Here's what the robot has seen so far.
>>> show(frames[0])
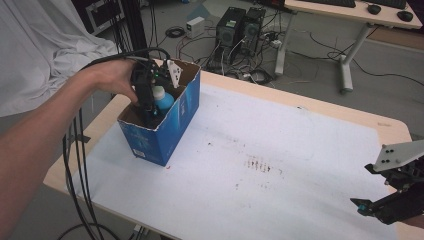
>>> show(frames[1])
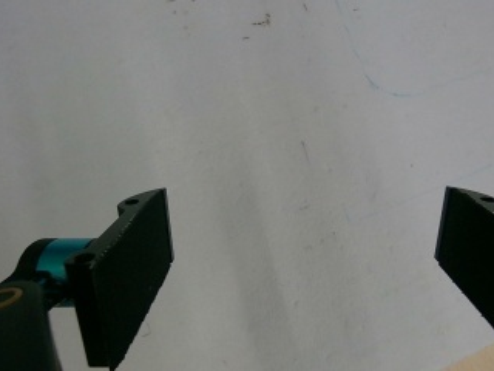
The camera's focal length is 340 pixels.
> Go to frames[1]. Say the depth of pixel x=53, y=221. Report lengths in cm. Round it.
22 centimeters
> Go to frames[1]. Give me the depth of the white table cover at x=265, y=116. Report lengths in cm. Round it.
23 centimeters
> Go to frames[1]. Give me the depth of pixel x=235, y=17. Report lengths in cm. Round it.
24 centimeters
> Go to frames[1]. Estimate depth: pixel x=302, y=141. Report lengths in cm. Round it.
24 centimeters
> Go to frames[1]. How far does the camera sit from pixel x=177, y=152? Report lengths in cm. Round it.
23 centimeters
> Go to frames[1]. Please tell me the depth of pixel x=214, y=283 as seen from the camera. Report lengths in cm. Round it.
22 centimeters
